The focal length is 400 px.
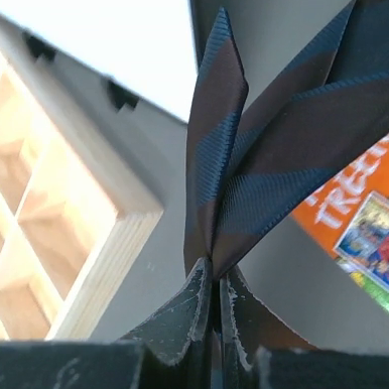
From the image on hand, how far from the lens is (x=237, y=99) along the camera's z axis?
0.116 m

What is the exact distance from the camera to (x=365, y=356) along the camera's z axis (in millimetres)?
32

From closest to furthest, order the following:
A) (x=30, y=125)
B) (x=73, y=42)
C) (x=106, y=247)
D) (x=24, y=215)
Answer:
(x=106, y=247) < (x=73, y=42) < (x=24, y=215) < (x=30, y=125)

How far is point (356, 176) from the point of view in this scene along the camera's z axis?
0.669 ft

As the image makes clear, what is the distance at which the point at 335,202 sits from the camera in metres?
0.211

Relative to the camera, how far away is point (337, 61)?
0.116 metres

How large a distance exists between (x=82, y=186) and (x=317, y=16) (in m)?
0.267

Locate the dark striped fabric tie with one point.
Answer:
[307, 138]

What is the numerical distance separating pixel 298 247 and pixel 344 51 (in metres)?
0.160

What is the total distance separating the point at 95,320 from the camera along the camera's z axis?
390 mm

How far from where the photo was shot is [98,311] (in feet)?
1.256

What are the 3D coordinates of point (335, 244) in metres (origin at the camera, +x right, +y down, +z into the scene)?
(0.078, 0.028, 0.212)

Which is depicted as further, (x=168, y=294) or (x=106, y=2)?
(x=168, y=294)

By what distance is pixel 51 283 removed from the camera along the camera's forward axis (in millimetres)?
359

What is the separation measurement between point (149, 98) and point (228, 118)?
0.625 feet

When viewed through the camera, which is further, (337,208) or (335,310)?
(335,310)

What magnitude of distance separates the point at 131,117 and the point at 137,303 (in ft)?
0.547

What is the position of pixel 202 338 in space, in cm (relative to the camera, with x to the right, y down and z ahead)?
(0.2, 2.9, 7.9)
